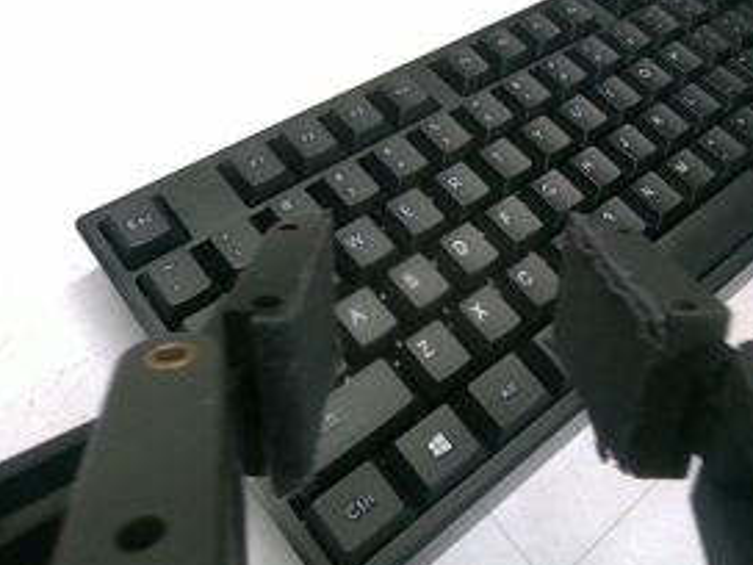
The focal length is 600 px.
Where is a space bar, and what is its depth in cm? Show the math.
Position in the image: (735, 214)
Edge pixels: (706, 203), (740, 243)
Apparent size = √((740 − 706)² + (243 − 203)²) = 52 px
Physical size ≈ 1.7 cm
Distance from the camera = focal length × physical size ÷ apparent size = 600 × 1.7 ÷ 52 = 19.6 cm
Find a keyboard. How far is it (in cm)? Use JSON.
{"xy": [674, 112], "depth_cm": 21.7}
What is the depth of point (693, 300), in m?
0.082
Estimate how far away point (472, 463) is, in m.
0.147
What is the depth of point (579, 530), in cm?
15.8
